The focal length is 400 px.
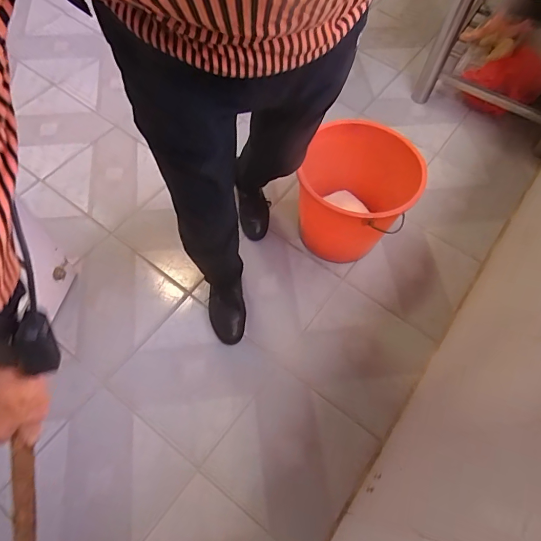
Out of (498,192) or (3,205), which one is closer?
(3,205)

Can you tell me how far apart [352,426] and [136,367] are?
0.558 meters

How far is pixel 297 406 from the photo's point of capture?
989mm

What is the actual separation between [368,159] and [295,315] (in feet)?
1.649

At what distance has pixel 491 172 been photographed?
1411 millimetres

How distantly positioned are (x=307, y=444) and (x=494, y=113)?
1363mm

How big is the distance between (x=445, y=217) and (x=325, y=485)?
0.858m

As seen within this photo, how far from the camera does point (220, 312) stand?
3.495ft

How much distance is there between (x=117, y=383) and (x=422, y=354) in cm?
78.2

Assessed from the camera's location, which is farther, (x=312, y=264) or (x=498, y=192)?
(x=498, y=192)

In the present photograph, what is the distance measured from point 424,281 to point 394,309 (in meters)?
0.136

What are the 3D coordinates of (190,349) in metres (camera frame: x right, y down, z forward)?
(-0.210, 0.206, 1.059)

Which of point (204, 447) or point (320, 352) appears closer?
point (204, 447)

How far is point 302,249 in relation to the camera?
124.4 centimetres

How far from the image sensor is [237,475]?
920mm

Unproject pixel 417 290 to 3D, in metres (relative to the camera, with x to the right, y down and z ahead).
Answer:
(0.418, 0.058, 1.150)

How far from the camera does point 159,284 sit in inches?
45.07

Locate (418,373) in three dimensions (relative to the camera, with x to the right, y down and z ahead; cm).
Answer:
(37.8, 26.2, 103.2)

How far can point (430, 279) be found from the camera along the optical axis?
3.837ft

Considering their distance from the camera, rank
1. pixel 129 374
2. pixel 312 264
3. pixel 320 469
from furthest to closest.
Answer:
pixel 312 264
pixel 129 374
pixel 320 469

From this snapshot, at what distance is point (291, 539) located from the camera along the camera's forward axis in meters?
0.854

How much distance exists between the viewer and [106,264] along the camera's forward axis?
117.0cm

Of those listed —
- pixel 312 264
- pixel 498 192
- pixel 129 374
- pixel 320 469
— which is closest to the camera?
pixel 320 469
